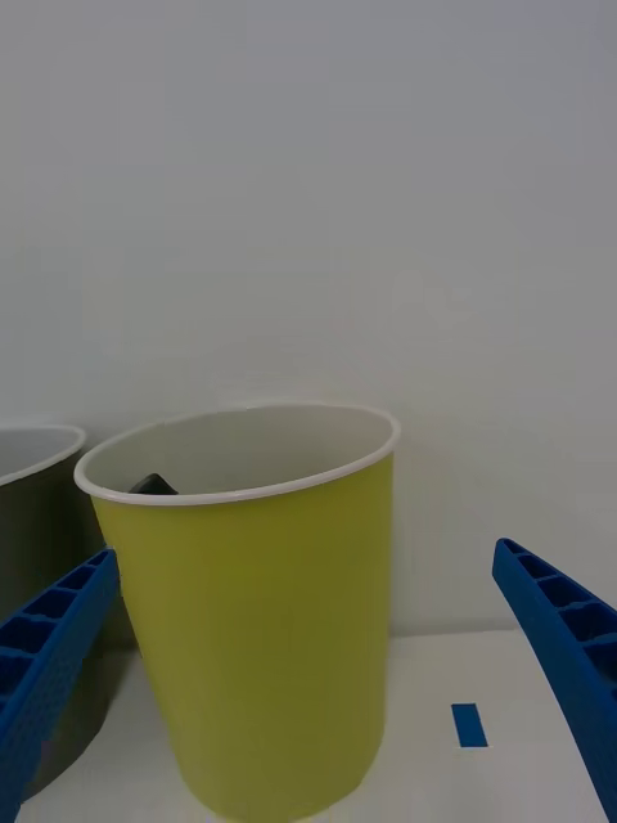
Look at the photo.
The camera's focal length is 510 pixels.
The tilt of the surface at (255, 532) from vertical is 12°.
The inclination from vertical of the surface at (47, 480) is 14°.
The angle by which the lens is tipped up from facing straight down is 78°.
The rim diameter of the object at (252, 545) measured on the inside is 18.6 cm.
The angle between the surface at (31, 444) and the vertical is 30°.
